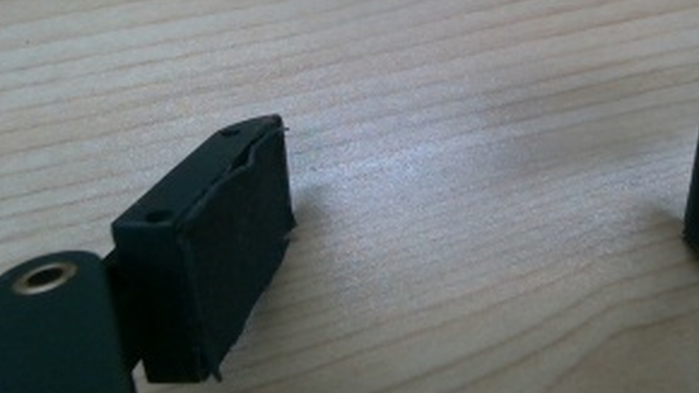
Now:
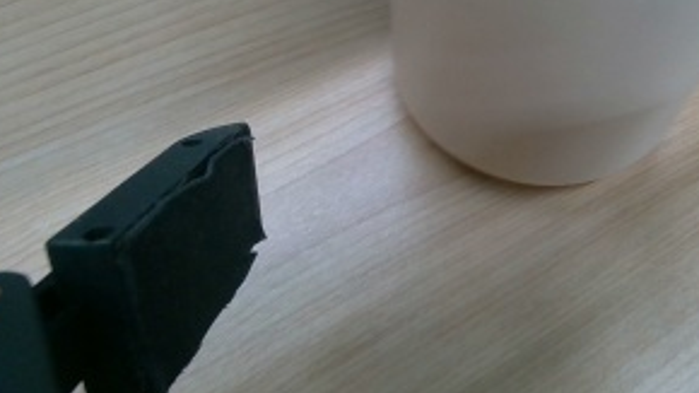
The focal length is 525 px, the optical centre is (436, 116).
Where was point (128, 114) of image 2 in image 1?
[679, 92]
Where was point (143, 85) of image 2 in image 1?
[687, 57]
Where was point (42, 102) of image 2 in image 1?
[564, 51]
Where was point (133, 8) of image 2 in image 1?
out of view
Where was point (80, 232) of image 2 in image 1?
on the gripper
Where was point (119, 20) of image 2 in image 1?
out of view
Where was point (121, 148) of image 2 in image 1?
[680, 137]
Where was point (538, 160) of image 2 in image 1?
out of view
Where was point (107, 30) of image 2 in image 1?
out of view
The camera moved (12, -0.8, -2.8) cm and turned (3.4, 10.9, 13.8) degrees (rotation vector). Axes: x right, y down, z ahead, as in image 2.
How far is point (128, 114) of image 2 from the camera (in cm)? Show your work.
Match in image 1: (679, 92)
Lens distortion: small
With the camera's turn undone = (679, 92) rotated by (-3.4, -10.9, -13.8) degrees = (558, 82)
Disparity in x = 558 - 128 = 430 px
Pixels from centre = 558 - 436 = 122 px
Depth = (focal length * move right - pixels from centre * move ahead) / disparity = (525 * 12 - 122 * (-2.8)) / 430 = (6300 - (-341.6)) / 430 = 6641.6 / 430 = 15.4 cm
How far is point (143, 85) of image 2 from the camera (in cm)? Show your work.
Match in image 1: (687, 57)
Lens distortion: small
With the camera's turn undone = (687, 57) rotated by (-3.4, -10.9, -13.8) degrees = (557, 49)
Disparity in x = 557 - 143 = 414 px
Pixels from centre = 557 - 436 = 121 px
Depth = (focal length * move right - pixels from centre * move ahead) / disparity = (525 * 12 - 121 * (-2.8)) / 414 = (6300 - (-338.8)) / 414 = 6638.8 / 414 = 16.0 cm
